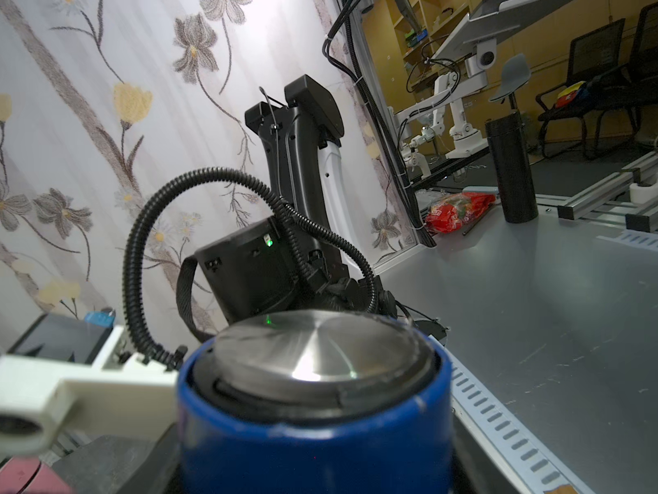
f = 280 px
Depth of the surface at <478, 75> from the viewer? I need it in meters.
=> Close to 0.631 m.
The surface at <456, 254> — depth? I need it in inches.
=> The surface at <456, 254> sits about 27.1 in away.
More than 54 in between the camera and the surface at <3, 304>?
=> no
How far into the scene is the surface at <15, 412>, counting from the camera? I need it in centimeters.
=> Estimated at 10.2 cm.
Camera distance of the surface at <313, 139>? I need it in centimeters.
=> 35.5 cm from the camera.
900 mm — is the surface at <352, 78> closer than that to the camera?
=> yes
